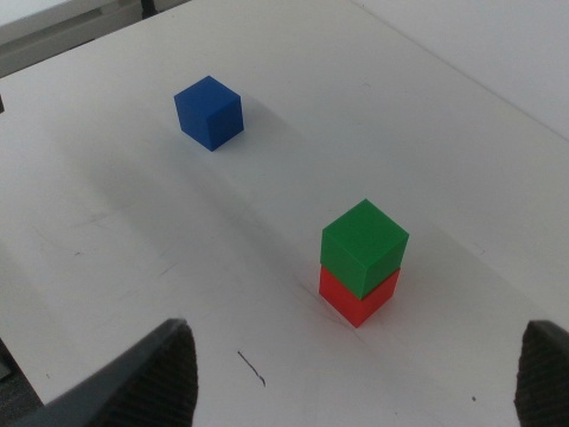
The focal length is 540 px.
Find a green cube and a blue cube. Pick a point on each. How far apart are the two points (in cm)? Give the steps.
Green cube: pixel (364, 244), depth ~ 41.3 cm
Blue cube: pixel (209, 112), depth ~ 56.2 cm
Offset across the image ~ 20.1 cm
Depth offset = 56.2 - 41.3 = 14.9 cm
Distance = sqrt(offset across the image**2 + depth offset**2) = sqrt(20.1**2 + 14.9**2) = 25.0 cm
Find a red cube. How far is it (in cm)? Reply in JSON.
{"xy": [359, 299], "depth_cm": 44.6}
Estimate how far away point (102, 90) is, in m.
0.643
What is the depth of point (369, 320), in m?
0.493
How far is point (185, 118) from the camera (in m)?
0.589
